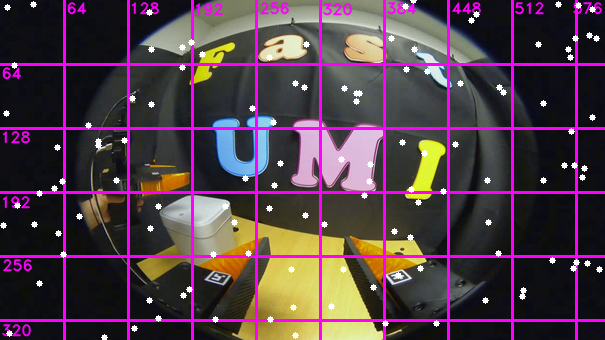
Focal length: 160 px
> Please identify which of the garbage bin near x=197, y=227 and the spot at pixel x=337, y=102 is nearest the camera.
garbage bin near x=197, y=227
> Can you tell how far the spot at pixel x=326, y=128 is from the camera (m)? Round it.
0.59
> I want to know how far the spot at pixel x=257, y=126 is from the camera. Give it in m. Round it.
0.66
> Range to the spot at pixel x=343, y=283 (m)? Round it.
0.41
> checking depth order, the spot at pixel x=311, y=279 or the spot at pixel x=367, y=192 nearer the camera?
spot at pixel x=311, y=279
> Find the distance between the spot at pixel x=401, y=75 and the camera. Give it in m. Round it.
0.47
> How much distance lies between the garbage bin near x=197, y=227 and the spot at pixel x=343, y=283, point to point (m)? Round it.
0.54
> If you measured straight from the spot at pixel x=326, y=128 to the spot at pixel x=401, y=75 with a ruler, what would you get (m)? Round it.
0.49
